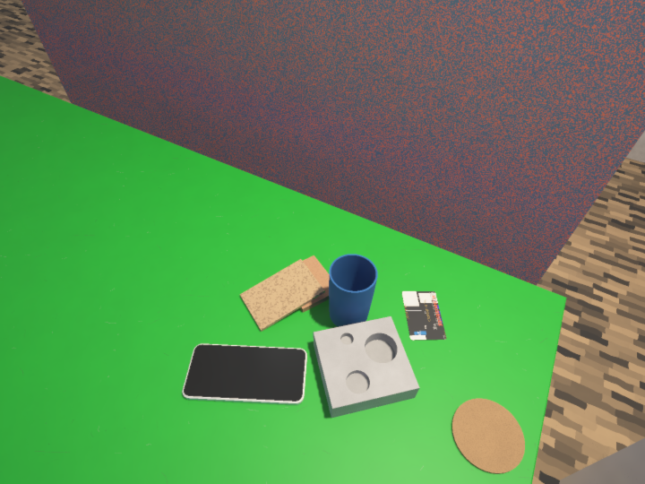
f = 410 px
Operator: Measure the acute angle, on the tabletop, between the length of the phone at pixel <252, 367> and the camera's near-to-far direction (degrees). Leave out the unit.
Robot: 88
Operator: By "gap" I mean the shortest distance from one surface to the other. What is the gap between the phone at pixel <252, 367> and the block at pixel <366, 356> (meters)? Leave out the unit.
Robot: 0.013
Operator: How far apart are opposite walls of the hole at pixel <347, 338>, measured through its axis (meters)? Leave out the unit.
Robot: 0.018
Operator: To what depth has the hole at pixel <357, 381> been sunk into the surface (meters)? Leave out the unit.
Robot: 0.009
